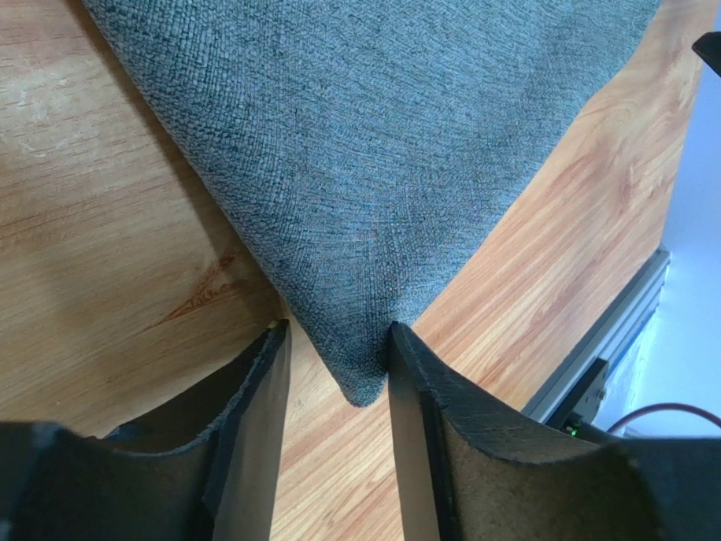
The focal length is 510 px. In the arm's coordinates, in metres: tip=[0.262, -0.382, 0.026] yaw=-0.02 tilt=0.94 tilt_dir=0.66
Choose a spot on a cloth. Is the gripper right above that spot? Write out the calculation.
Cloth: pixel (367, 102)
Where the gripper would land: (338, 335)
Error right in the picture ≈ 0.014 m
Error up in the picture ≈ 0.064 m
Picture right, in the arm's axes = (cos(yaw), sin(yaw)) = (cos(-0.02), sin(-0.02)) = (1.000, -0.020)
Picture up, in the arm's axes = (-sin(yaw), cos(yaw)) = (0.020, 1.000)
Move = error right × picture right + error up × picture up = 0.014 × (1.000, -0.020) + 0.064 × (0.020, 1.000) = (0.015, 0.064) m
New position = tip + move = (0.262, -0.382) + (0.015, 0.064) = (0.277, -0.318) m
Length of the move = √(0.015² + 0.064²) = 0.066 m
Lined up (within 0.02 m)? 0.066 ≥ 0.02, so no
